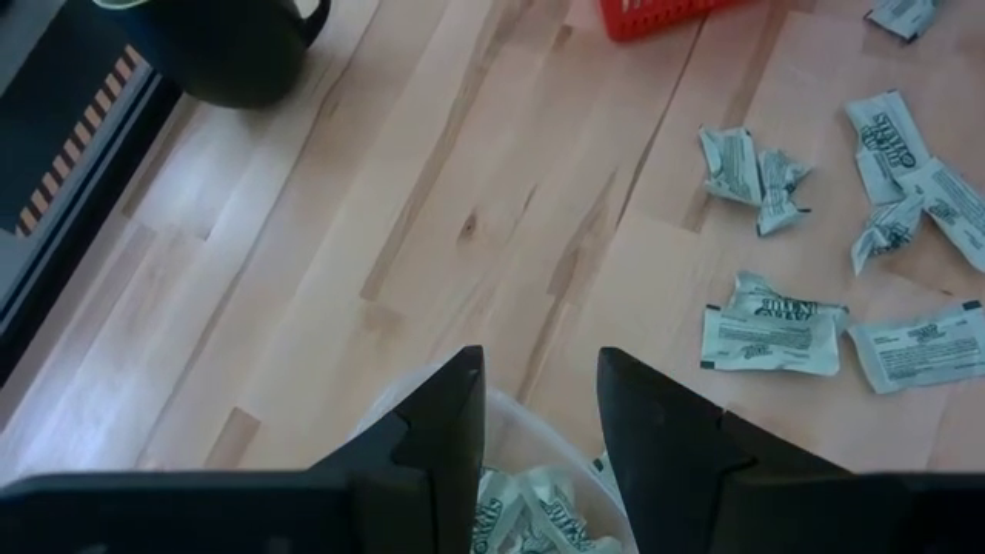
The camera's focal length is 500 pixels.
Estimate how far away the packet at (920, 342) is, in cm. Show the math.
Real size ≈ 3.2 cm
Opposite edges: (915, 319), (929, 385)
Size in the image = √((929 - 915)² + (385 - 319)²) = 67 px
Distance from the camera = focal length · real size / size in the image = 500 · 3.2 / 67 = 23.9 cm
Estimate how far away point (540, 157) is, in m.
0.31
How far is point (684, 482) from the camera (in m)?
0.07
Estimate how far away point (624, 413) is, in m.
0.09
